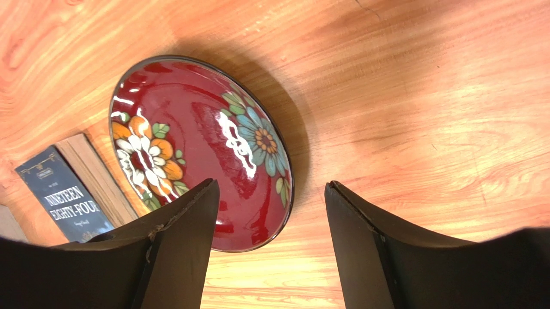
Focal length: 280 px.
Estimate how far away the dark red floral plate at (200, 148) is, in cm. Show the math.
True span ≈ 15.3 cm
Opposite edges: (111, 99), (293, 203)
Apparent span = √((293 − 111)² + (203 − 99)²) = 210 px
Depth = focal length × true span / apparent span = 280 × 15.3 / 210 = 20.4 cm
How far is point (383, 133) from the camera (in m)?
0.16
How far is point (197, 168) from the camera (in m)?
0.22
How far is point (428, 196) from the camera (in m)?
0.16
